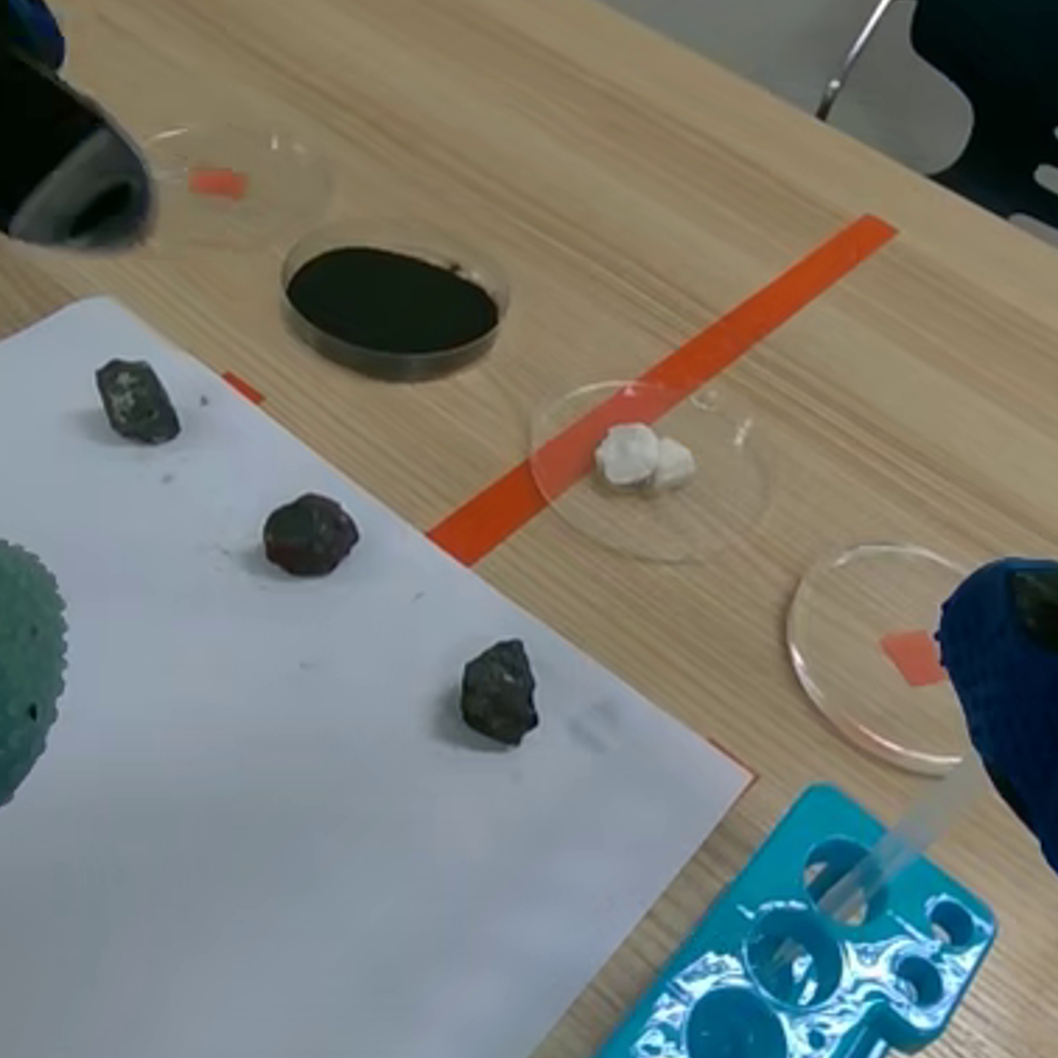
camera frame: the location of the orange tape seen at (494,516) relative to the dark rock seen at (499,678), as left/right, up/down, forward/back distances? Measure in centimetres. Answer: left 0.8 cm, up 5.0 cm, forward 6.3 cm
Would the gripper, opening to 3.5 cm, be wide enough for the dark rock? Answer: yep
